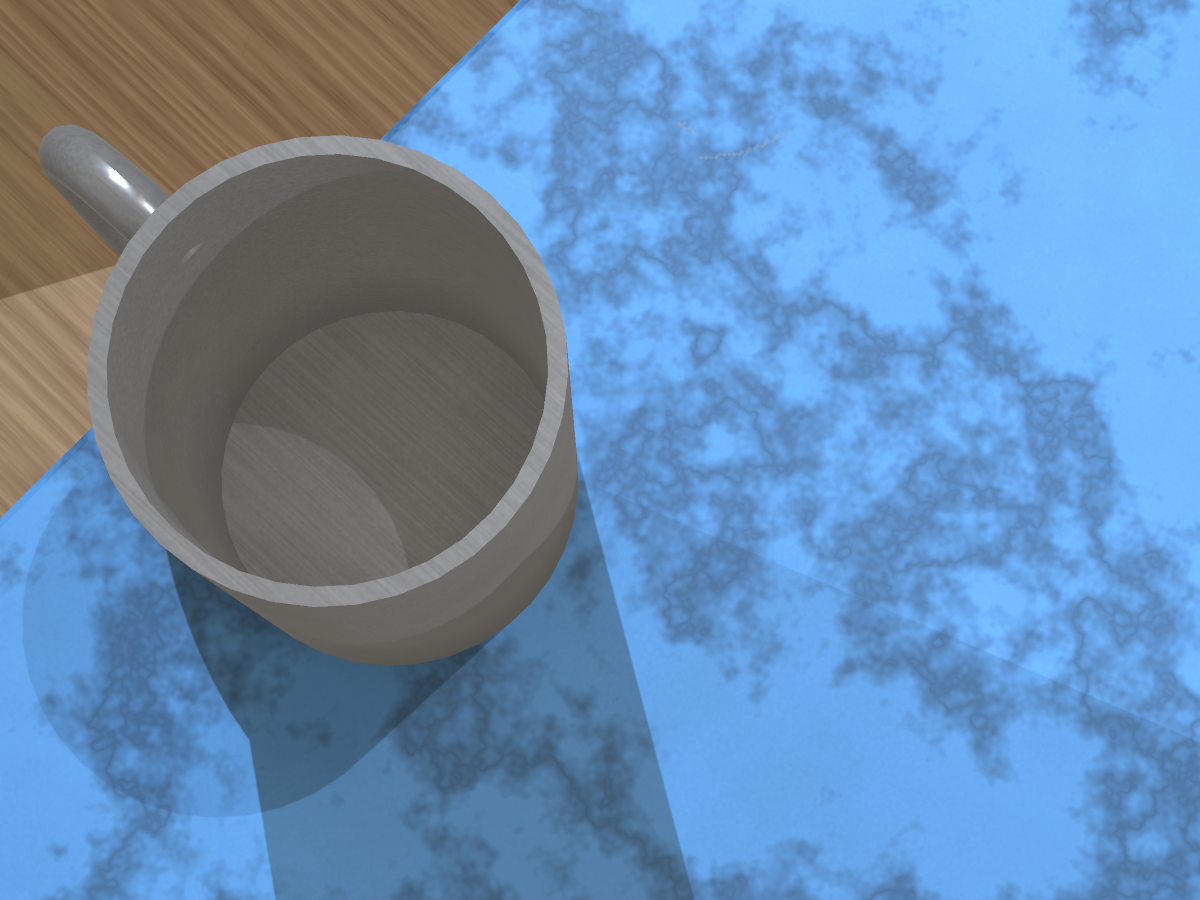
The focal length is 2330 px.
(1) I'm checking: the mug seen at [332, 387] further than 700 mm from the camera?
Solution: Nope
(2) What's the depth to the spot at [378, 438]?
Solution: About 456 mm
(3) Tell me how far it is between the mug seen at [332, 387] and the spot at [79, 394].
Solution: About 999 mm
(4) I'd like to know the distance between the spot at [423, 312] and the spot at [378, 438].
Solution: About 26 mm
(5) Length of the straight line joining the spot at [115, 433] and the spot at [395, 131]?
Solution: About 139 mm
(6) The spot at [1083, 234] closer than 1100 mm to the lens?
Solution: Yep
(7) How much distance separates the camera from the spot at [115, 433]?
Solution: About 351 mm
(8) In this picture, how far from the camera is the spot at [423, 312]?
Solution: About 459 mm
